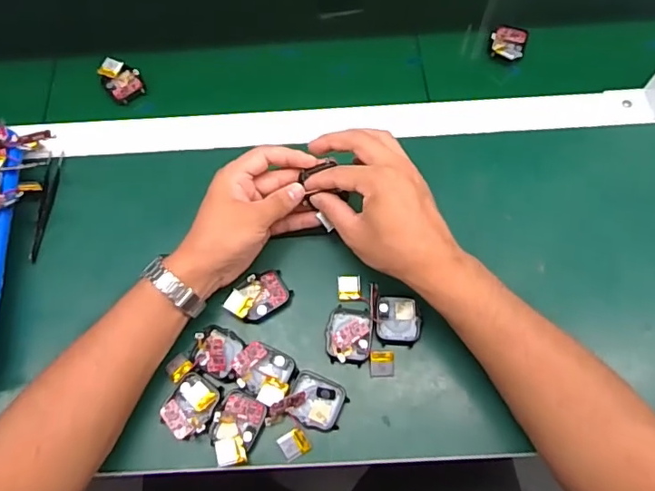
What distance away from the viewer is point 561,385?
0.358m

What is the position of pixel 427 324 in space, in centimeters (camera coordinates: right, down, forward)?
(8.5, 6.7, 44.3)

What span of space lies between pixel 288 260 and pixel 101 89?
284 millimetres

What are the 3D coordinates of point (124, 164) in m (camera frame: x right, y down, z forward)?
(-0.212, -0.084, 0.530)

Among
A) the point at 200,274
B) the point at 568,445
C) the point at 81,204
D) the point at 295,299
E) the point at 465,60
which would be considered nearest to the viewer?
the point at 568,445

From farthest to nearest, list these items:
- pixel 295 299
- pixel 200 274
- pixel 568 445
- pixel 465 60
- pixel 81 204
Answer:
pixel 465 60 > pixel 81 204 > pixel 295 299 > pixel 200 274 > pixel 568 445

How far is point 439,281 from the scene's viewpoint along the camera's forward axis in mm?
376

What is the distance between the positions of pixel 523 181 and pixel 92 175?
0.428 meters

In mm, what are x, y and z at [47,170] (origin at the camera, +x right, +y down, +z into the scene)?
(-273, -73, 492)

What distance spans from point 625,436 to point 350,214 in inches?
9.26

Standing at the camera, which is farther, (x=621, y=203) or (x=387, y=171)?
(x=621, y=203)

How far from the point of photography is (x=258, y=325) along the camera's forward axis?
44.8 cm

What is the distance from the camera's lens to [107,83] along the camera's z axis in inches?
21.17

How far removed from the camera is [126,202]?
528mm

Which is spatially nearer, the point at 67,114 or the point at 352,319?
the point at 352,319

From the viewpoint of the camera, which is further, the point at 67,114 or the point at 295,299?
the point at 67,114

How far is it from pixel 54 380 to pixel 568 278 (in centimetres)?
42.1

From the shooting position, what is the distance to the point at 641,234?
18.10 inches

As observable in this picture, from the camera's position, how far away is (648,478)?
332mm

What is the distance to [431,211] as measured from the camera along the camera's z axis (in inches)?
15.38

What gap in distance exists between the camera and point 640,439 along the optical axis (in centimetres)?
34.0

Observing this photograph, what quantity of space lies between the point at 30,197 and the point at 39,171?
0.033m

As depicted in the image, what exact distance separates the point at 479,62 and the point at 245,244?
0.335 meters
